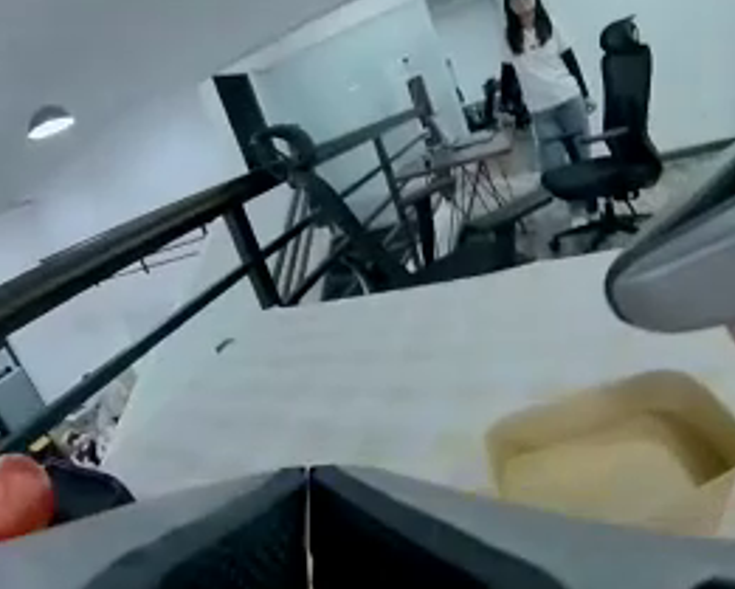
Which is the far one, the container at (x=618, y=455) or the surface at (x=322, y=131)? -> The surface at (x=322, y=131)
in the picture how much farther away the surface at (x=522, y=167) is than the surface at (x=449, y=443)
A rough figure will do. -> ~2.6m
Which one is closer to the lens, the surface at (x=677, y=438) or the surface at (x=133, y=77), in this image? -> The surface at (x=677, y=438)
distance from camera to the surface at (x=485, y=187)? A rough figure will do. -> ~2.9m
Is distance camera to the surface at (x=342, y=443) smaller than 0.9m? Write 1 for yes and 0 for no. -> 1
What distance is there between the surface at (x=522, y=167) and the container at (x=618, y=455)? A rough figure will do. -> ~3.1m
